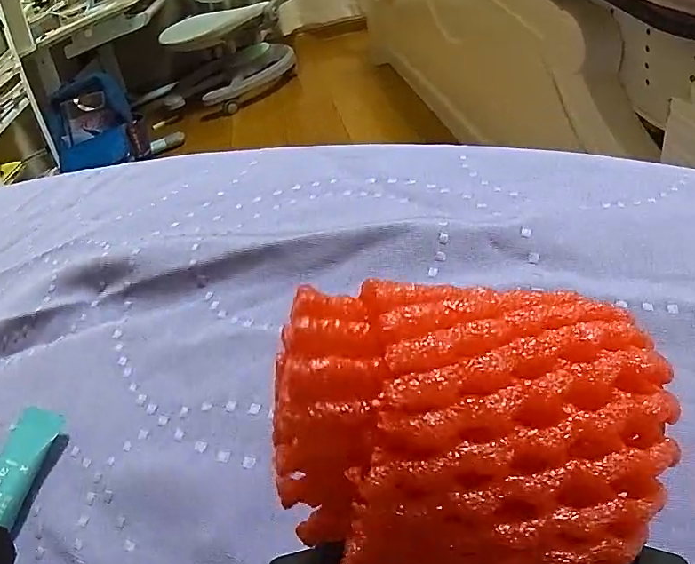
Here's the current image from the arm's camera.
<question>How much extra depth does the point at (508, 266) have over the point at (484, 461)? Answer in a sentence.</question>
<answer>With the point at (484, 461) set to zero depth, the point at (508, 266) sits at 10.3 cm.</answer>
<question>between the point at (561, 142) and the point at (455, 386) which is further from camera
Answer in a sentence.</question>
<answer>Checking the point at (561, 142) against the point at (455, 386), the farther from the camera turns out to be the point at (561, 142).</answer>
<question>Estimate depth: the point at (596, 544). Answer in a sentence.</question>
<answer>Seen from the camera, the point at (596, 544) lies at a depth of 7.0 cm.</answer>
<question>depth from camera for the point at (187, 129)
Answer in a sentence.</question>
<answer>The distance from the camera to the point at (187, 129) is 204.2 cm.</answer>
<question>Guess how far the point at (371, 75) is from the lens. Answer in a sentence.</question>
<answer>Measured from the camera, the point at (371, 75) is 203.8 cm away.</answer>
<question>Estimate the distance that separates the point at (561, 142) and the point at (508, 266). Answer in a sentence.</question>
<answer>In the real scene, the point at (561, 142) and the point at (508, 266) are separated by 75.8 cm, point to point.</answer>
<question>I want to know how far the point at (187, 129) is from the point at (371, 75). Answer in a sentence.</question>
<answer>The real-world distance between the point at (187, 129) and the point at (371, 75) is approximately 73.4 cm.</answer>
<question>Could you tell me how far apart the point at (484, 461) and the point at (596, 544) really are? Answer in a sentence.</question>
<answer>The distance separating the point at (484, 461) and the point at (596, 544) is roughly 2.3 cm.</answer>
